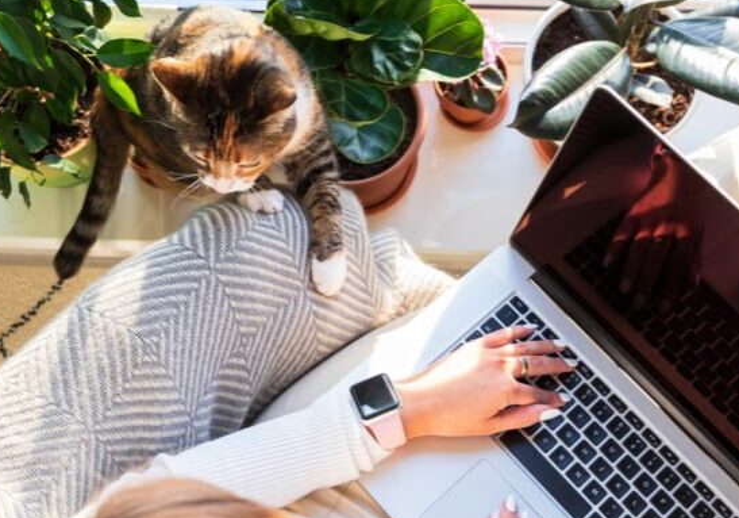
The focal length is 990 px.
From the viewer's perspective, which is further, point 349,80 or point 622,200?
point 349,80

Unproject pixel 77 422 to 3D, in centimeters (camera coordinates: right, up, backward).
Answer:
(-29, -16, -102)

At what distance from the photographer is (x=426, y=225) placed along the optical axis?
153 centimetres

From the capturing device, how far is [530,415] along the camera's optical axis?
1075 millimetres

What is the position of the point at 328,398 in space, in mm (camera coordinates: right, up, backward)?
(-42, -146, -1056)

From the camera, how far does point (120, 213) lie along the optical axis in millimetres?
1558

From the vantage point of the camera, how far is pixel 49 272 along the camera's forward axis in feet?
5.68

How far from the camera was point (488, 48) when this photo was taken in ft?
4.48

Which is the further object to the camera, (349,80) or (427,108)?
(427,108)

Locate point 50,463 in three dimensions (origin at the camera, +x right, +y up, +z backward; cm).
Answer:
(-32, -20, -101)

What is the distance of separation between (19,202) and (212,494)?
3.17 ft

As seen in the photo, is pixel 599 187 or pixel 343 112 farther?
pixel 343 112

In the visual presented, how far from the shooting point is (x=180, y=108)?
3.73 ft

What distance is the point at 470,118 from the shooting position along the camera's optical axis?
1474mm

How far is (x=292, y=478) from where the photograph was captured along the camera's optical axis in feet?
3.44

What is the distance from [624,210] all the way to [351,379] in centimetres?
35

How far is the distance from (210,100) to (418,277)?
348mm

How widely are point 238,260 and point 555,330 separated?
37 centimetres

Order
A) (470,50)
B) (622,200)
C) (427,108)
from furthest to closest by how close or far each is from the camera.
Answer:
(427,108) → (470,50) → (622,200)

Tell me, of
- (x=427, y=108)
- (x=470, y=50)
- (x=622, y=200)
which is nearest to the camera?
(x=622, y=200)

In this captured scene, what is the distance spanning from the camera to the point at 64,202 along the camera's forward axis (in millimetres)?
1572

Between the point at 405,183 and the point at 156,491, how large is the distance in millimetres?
825

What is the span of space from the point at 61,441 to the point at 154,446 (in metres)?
0.10
